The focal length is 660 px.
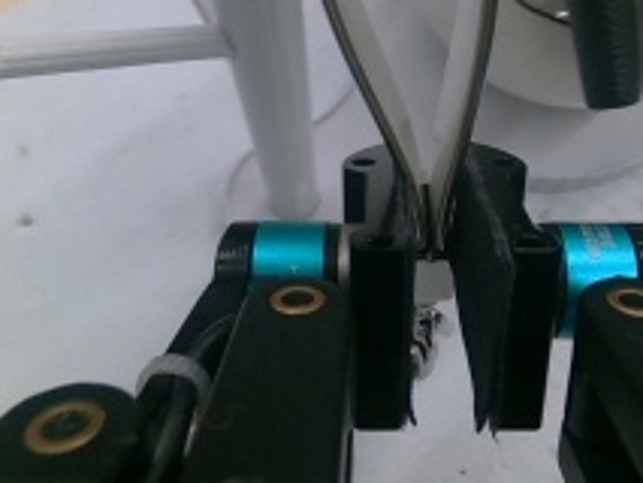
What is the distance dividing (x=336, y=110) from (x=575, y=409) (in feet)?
0.714

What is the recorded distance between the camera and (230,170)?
0.287 meters

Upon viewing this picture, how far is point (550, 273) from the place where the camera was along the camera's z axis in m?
0.081

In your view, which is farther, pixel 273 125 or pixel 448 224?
pixel 273 125

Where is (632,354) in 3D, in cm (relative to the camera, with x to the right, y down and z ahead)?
(3.1, 1.1, 6.4)

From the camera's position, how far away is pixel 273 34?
146 millimetres

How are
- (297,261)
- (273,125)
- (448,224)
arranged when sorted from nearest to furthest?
(297,261) → (448,224) → (273,125)

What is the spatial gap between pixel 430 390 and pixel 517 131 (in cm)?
11.6

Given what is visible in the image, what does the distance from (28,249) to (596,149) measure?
24.3 cm

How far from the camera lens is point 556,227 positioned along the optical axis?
8.9 cm

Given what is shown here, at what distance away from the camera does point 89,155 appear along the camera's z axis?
0.289 metres

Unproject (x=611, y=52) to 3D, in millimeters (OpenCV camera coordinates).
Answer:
(79, -51, 170)

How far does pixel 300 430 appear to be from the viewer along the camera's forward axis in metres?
0.058

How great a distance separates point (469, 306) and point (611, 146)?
0.692 ft

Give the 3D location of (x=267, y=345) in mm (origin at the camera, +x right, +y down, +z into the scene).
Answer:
(-5, 10, 68)

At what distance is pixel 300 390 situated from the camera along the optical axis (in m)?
0.062

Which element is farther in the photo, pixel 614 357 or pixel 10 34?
pixel 10 34

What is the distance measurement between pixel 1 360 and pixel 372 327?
0.223 meters

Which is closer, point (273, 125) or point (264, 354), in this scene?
point (264, 354)

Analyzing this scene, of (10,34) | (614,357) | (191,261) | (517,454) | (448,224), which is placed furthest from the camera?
(10,34)

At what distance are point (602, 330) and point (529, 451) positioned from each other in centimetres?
20.6

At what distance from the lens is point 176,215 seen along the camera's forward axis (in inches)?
11.08

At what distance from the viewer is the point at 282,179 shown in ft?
0.741
